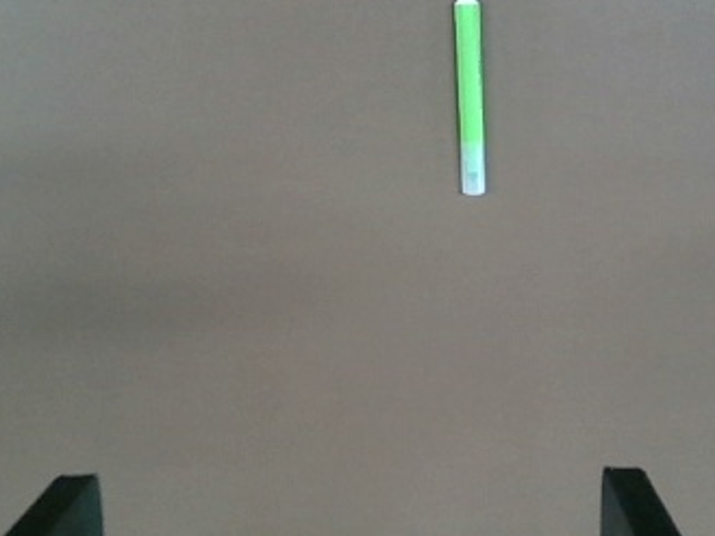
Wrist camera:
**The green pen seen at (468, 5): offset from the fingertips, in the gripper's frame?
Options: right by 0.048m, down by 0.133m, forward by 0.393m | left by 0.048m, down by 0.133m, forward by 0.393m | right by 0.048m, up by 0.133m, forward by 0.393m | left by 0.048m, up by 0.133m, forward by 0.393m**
right by 0.048m, up by 0.133m, forward by 0.393m

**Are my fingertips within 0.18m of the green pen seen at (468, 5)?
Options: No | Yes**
No

